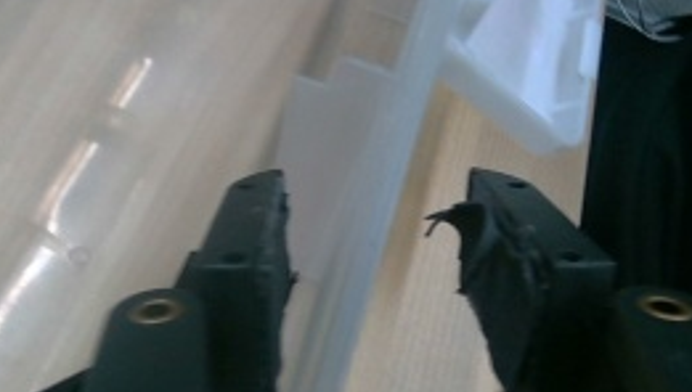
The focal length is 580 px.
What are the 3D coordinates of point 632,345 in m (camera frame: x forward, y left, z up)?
(0.068, -0.034, -0.018)

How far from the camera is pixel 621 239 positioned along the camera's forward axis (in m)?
0.223

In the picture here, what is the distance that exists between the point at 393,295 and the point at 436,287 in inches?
0.60

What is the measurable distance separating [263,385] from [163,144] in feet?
0.453

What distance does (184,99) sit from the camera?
209 mm

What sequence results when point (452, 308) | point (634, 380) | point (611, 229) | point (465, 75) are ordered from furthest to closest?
1. point (611, 229)
2. point (452, 308)
3. point (465, 75)
4. point (634, 380)

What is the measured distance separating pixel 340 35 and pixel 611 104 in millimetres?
127

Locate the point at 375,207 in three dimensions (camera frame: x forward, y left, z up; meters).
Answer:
(0.099, -0.005, -0.002)

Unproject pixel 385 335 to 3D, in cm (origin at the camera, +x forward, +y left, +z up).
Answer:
(18.3, -1.3, -4.5)

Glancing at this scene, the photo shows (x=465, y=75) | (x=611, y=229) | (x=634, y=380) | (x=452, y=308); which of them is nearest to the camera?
(x=634, y=380)

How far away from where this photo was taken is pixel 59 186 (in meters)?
0.184

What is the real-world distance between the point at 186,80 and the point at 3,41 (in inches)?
2.61

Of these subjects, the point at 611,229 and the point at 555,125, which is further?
the point at 611,229

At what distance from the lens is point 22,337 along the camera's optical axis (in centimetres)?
16.1

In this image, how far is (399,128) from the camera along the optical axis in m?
0.100

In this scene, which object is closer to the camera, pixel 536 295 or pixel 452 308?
pixel 536 295

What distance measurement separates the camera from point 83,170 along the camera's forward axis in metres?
0.189

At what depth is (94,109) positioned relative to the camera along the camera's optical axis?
20.0 cm

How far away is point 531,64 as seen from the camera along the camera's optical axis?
0.153 meters

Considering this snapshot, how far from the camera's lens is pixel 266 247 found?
82 mm

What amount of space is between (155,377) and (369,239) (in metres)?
0.048

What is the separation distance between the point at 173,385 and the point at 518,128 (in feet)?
0.352
